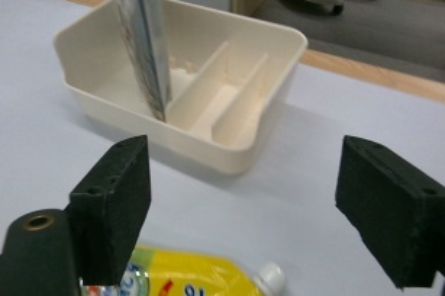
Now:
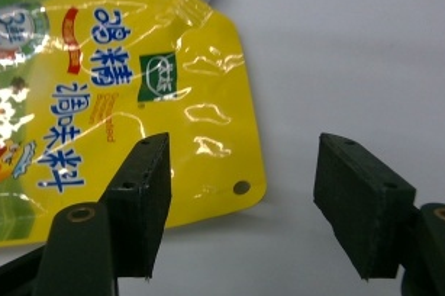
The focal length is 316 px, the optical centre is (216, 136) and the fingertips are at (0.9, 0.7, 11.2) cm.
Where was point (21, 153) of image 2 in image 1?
out of view
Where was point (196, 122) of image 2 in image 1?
out of view
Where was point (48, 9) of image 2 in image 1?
[151, 275]
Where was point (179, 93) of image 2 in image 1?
out of view
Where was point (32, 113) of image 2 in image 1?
out of view
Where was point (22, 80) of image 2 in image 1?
out of view
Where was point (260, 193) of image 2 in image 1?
out of view
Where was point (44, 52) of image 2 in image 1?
out of view
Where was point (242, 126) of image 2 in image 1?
out of view
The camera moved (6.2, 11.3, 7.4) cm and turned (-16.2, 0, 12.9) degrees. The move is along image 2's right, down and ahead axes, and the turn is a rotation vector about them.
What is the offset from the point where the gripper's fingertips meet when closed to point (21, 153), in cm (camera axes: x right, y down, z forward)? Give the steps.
Same point in image 1: out of view, so can't triangulate
Estimated depth ≈ 14.6 cm
Right of the camera = (x − centre x) × depth ÷ focal length = (21 − 216) × 14.6 ÷ 316 = -9.0 cm
Down from the camera = (y − centre y) × depth ÷ focal length = (153 − 136) × 14.6 ÷ 316 = 0.8 cm
From the fingertips = (right, down, depth) − fingertips = (-9.0, 0.8, 14.6) − (0.9, 0.7, 11.2) = (-9.9, 0.1, 3.4) cm
Between the fingers? no
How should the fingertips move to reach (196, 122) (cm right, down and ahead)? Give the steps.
Same point in image 1: out of view, so can't triangulate
Estimated depth ≈ 14.5 cm
Right of the camera = (x − centre x) × depth ÷ focal length = (196 − 216) × 14.5 ÷ 316 = -0.9 cm
Down from the camera = (y − centre y) × depth ÷ focal length = (122 − 136) × 14.5 ÷ 316 = -0.6 cm
From the fingertips = (right, down, depth) − fingertips = (-0.9, -0.6, 14.5) − (0.9, 0.7, 11.2) = (-1.8, -1.3, 3.3) cm
Between the fingers? no
